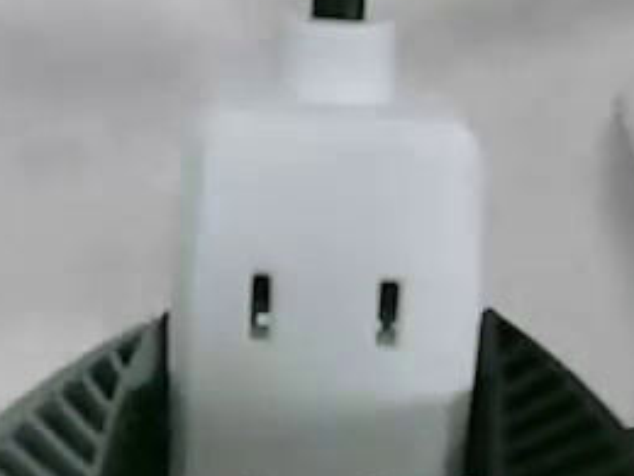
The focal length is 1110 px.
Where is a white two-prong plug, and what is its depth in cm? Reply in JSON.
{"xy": [325, 308], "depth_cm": 10.4}
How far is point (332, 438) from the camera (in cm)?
10.7
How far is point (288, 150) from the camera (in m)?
0.10
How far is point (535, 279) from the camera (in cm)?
16.6
